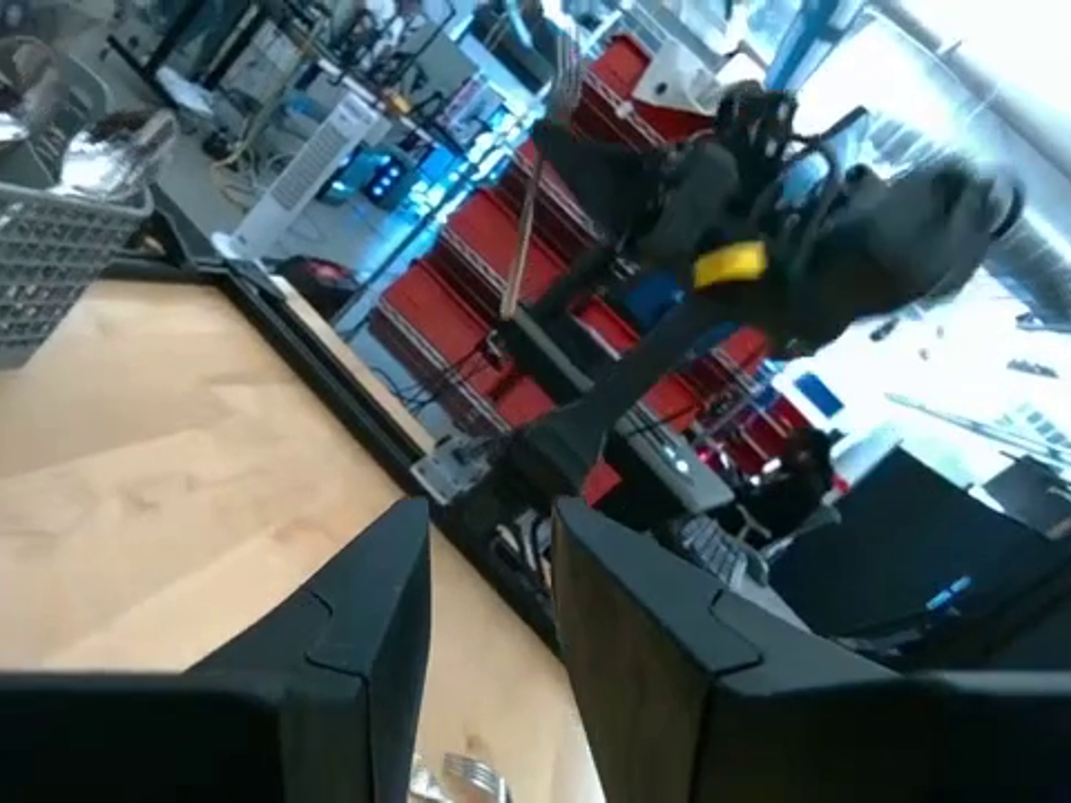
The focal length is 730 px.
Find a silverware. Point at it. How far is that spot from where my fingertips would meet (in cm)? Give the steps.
Where the fingertips would meet: pixel (499, 535), depth: about 11.0 cm
Silverware: pixel (117, 155), depth: about 35.5 cm
Ahead = object depth - fingertip depth = 35.5 - 11.0 = 24.5 cm
Right of the fingertips: about -16.6 cm
Down from the fingertips: about -14.5 cm
Total distance = sqrt(ahead^2 + right^2 + down^2) = sqrt(24.5^2 + (-16.6)^2 + (-14.5)^2) = 33.0 cm
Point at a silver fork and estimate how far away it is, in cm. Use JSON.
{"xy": [462, 768], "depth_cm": 47.4}
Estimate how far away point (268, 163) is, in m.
4.476
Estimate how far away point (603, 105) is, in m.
2.262
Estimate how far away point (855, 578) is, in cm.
359.4
